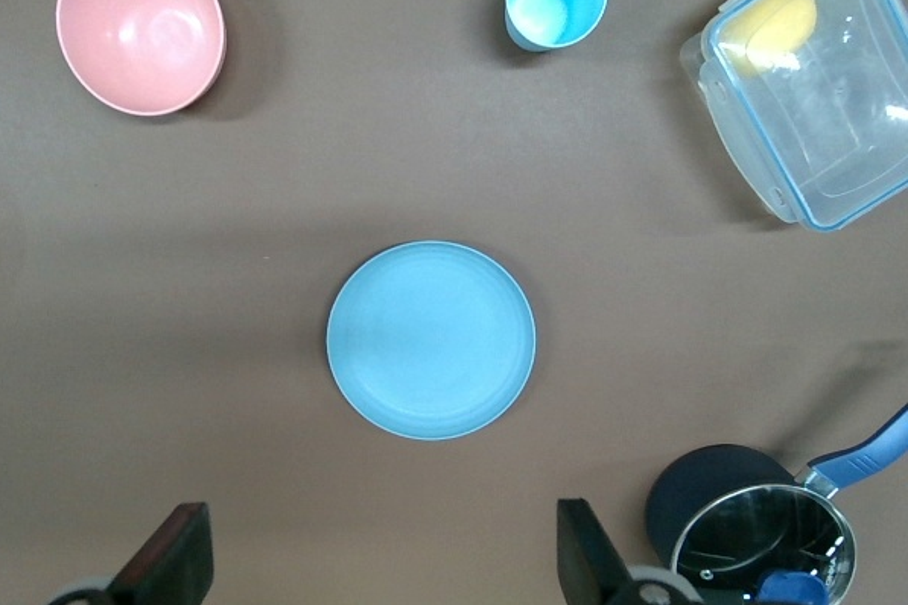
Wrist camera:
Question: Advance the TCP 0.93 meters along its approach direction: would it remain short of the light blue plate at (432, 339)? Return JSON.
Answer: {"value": false}

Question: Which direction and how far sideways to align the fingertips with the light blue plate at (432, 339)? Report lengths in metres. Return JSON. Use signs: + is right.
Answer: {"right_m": 0.022}

